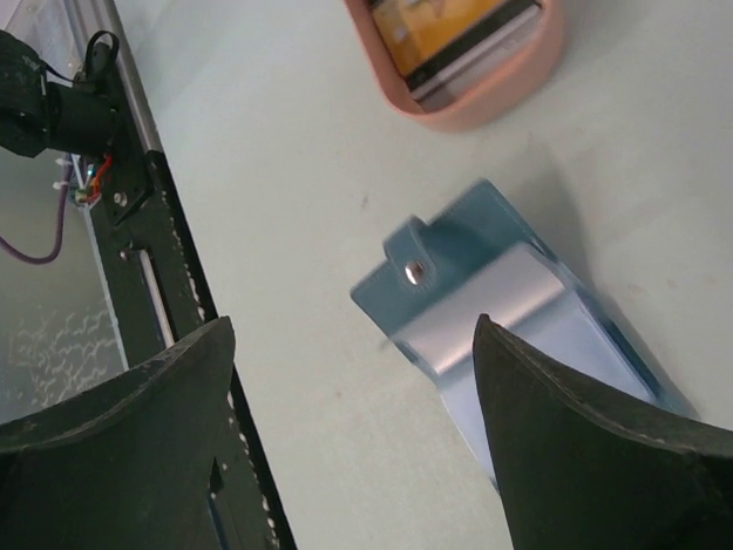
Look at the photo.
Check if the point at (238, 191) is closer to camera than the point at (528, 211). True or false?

False

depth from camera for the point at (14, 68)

41.4 centimetres

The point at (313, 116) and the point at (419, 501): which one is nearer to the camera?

The point at (419, 501)

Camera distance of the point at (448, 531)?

30.4 centimetres

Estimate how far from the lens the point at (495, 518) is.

28.8 centimetres

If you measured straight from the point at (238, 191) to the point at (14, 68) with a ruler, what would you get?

21.7 centimetres

